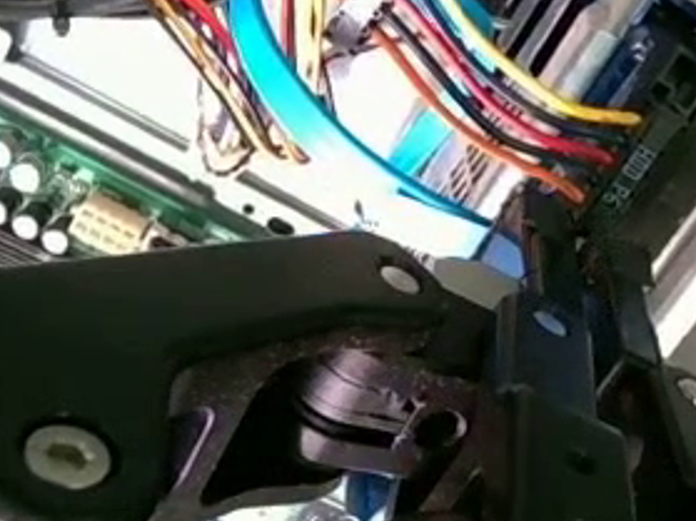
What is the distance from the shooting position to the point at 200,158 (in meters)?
0.321

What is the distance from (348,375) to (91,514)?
0.147 ft

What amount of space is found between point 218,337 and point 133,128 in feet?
0.802

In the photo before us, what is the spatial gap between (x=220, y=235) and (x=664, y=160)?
193mm

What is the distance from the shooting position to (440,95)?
0.535 ft

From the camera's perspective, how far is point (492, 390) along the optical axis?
0.105 m

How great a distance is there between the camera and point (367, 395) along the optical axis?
112 millimetres

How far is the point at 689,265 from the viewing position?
0.175 meters

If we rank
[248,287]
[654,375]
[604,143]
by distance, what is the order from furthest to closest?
[604,143]
[654,375]
[248,287]

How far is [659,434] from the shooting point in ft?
0.368

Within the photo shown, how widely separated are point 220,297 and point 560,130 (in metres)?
0.082

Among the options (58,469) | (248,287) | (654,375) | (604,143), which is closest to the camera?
(58,469)

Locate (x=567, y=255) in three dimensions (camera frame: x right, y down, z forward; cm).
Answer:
(3.2, -0.1, 14.2)

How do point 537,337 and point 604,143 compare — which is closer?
point 537,337

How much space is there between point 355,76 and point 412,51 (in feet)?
0.516

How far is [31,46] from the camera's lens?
1.044ft

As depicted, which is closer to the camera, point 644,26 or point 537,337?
point 537,337

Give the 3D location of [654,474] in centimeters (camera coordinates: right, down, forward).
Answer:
(3.5, 2.5, 10.9)

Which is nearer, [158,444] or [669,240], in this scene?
[158,444]

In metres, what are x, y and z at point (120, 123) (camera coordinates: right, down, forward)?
(-0.069, -0.042, 0.324)

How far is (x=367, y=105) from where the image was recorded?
1.040 feet

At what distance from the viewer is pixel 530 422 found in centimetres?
9.3

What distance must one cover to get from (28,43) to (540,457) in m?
0.268
